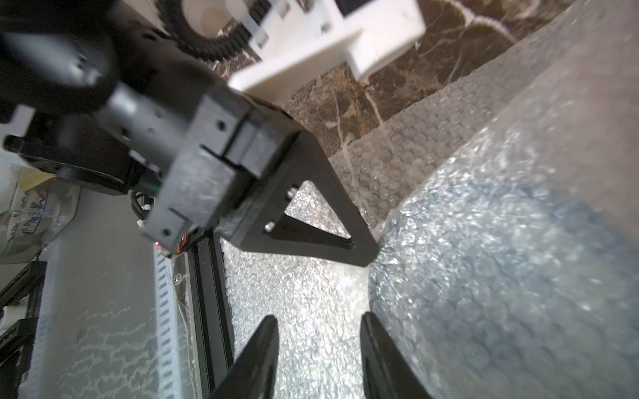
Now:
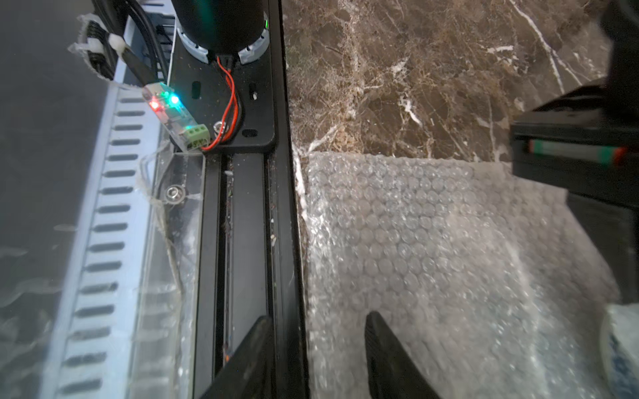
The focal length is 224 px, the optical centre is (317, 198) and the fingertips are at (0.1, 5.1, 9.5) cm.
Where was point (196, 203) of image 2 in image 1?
[187, 278]
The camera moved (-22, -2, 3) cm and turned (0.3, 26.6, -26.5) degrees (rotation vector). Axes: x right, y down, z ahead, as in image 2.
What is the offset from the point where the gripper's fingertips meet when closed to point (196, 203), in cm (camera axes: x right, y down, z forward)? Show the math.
Match in image 1: (187, 278)
Lens distortion: small
Without the rotation = (187, 278) rotated by (-0.3, -26.6, 26.5) degrees = (-69, 187)
Shift in x = -69 - 196 = -265 px
Pixels from centre = -69 - 317 = -386 px
Depth = (focal length × move right - pixels from centre × move ahead) / shift = (224 × (-22) - (-386) × 3) / (-265) = (-4928 - (-1158)) / (-265) = -3770 / (-265) = 14.2 cm
Right of the camera = (x - centre x) × depth / focal length = (196 - 317) × 14.2 / 224 = -7.7 cm
Down from the camera = (y - centre y) × depth / focal length = (203 - 198) × 14.2 / 224 = 0.3 cm
Offset = (right, down, depth) - fingertips = (-7.7, 0.3, 14.2) - (0.1, 5.1, 9.5) = (-7.8, -4.8, 4.7) cm
Is that point where the fingertips would close? no
